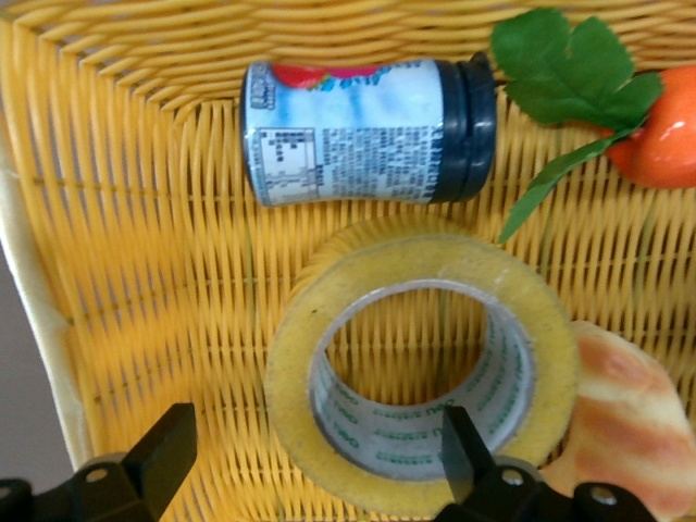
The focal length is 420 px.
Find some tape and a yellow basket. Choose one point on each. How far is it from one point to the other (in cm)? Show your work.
Tape: at (420, 256), depth ~ 13.6 cm
Yellow basket: at (129, 216), depth ~ 16.3 cm
Offset across the image ~ 11.0 cm
Depth offset = 16.3 - 13.6 = 2.7 cm
Total distance = sqrt(offset across the image**2 + depth offset**2) = sqrt(11.0**2 + 2.7**2) = 11.3 cm
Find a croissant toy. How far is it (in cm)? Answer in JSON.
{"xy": [621, 404], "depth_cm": 17.2}
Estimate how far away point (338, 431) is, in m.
0.166
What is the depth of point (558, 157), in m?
0.166
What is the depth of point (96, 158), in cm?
14.8
